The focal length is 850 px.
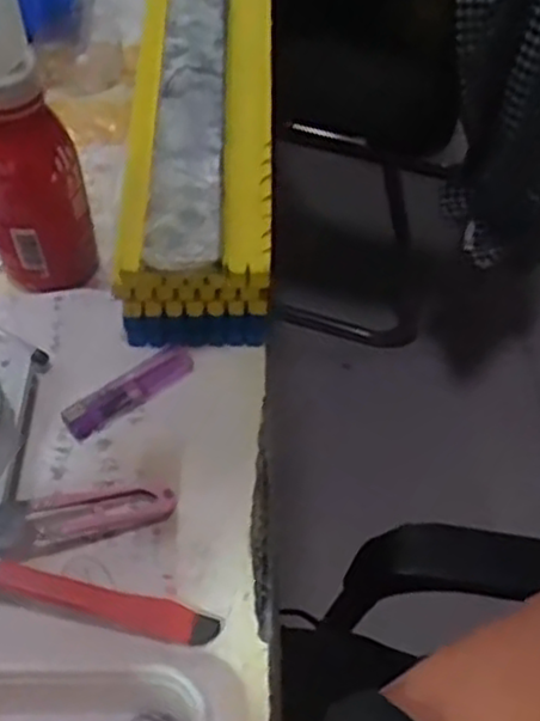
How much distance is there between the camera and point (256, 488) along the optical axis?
0.44 meters

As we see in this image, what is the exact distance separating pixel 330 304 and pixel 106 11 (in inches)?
32.28

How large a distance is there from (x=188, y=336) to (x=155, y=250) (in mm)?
65

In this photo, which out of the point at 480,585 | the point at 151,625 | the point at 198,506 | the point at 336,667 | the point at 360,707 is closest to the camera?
the point at 360,707

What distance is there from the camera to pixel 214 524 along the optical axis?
43.2 centimetres

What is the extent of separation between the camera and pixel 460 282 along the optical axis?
1.59 m

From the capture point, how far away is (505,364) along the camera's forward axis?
4.987 ft

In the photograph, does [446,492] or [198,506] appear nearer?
[198,506]

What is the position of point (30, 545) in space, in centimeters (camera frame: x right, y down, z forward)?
(-11.6, 9.0, 40.5)

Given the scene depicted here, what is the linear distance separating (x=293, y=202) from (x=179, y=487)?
114.3 cm

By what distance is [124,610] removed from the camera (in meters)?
0.39

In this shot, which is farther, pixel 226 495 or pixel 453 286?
pixel 453 286

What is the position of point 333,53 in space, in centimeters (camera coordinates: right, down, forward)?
(8.3, -40.3, 115.7)

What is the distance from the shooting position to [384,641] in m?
0.61

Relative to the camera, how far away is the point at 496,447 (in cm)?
149.0

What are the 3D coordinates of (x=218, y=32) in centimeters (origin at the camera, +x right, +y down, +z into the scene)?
(-3.5, -21.7, 58.3)

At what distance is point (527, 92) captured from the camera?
1046 mm

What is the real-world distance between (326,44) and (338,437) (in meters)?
0.67

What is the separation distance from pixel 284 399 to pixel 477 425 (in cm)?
33.9

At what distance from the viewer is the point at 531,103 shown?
105.7 centimetres

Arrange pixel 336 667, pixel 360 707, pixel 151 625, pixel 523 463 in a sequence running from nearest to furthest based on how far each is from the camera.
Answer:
pixel 360 707 < pixel 151 625 < pixel 336 667 < pixel 523 463

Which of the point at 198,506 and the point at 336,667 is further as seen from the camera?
the point at 336,667
